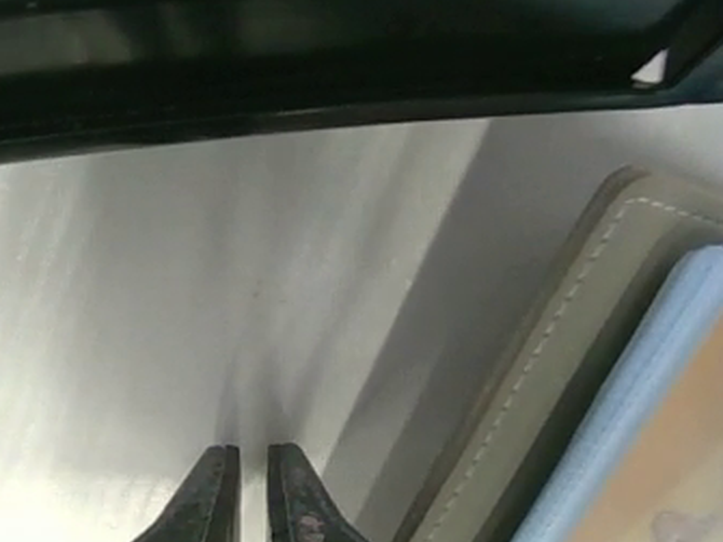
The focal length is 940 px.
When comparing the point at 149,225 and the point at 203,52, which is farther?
the point at 149,225

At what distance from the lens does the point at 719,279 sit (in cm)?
12.4

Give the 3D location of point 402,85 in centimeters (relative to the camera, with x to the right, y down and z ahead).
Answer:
(0.4, -1.9, 9.8)

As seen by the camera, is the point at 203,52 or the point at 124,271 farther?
the point at 124,271

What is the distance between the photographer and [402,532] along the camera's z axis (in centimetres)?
14.7

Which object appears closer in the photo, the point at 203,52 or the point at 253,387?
the point at 203,52

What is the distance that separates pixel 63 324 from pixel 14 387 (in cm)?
1.2

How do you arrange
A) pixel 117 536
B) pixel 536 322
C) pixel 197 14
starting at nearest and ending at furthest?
pixel 197 14
pixel 536 322
pixel 117 536

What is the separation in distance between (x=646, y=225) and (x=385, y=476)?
0.06m

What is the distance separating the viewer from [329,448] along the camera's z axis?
151 millimetres

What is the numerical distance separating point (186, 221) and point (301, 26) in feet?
0.17

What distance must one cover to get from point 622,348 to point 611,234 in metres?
0.02

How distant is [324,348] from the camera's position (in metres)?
0.14

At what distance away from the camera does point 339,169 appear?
5.29 inches

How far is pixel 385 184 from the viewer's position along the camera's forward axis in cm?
13.7

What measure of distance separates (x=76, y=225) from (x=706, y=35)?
80mm

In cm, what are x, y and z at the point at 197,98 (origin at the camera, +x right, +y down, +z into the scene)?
(-1.6, -1.7, 9.2)

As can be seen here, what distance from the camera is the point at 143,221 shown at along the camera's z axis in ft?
0.42

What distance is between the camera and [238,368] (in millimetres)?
141

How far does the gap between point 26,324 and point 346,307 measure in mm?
47

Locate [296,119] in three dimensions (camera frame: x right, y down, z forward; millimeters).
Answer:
(-7, -15, 96)

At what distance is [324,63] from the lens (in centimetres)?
9.2

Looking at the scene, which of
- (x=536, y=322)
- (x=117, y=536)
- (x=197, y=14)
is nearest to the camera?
(x=197, y=14)
